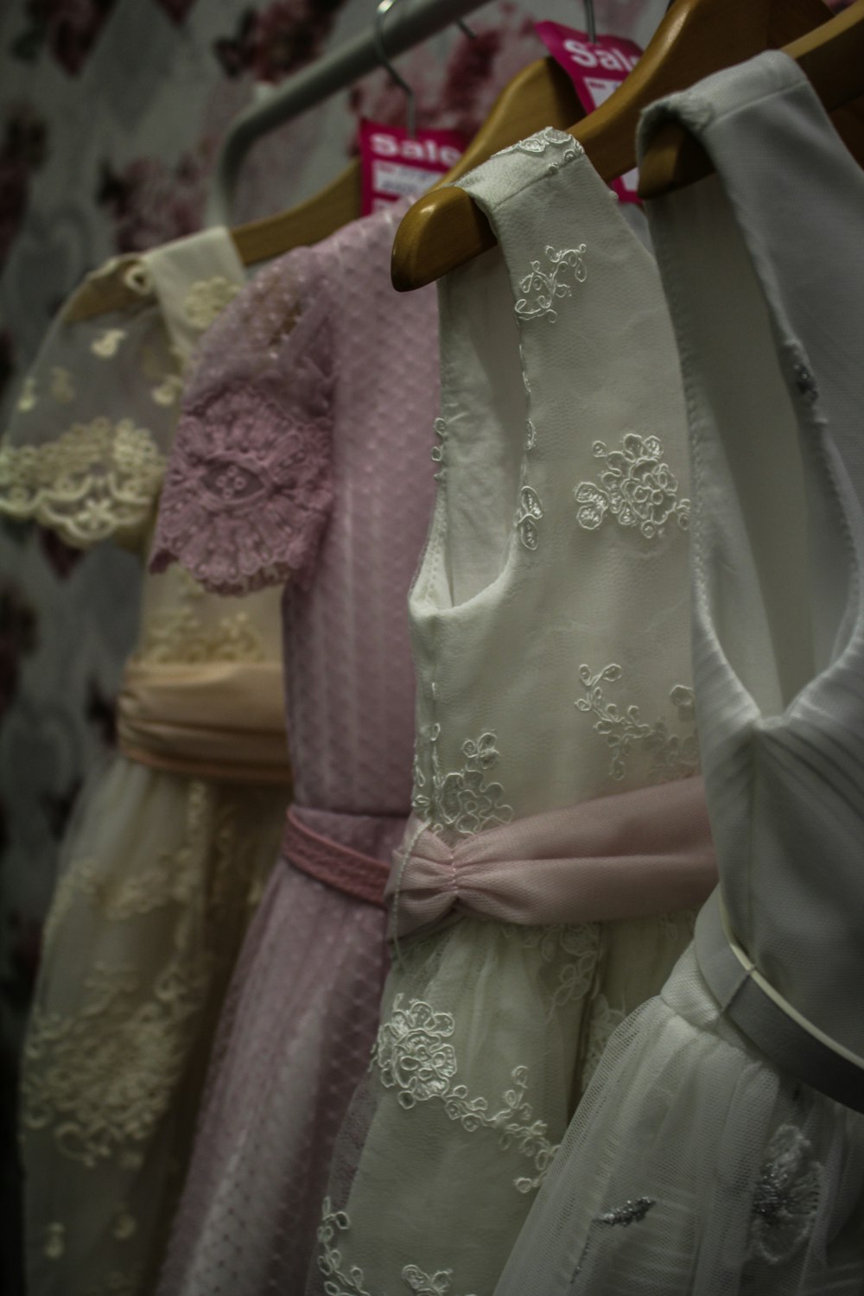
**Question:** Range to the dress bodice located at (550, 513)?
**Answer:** That's 66.8 cm.

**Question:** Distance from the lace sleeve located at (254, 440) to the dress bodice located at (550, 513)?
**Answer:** It comes to 19.2 cm.

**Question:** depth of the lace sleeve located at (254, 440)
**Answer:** It's roughly 80.2 cm from the lens.

